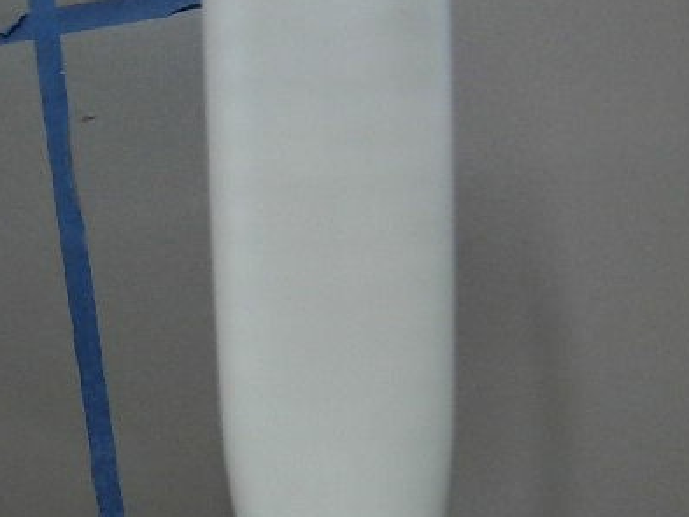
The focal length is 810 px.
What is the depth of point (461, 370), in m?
0.301
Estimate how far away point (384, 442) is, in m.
0.114
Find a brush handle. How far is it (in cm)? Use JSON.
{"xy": [326, 27], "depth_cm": 11.1}
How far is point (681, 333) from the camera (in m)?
0.297
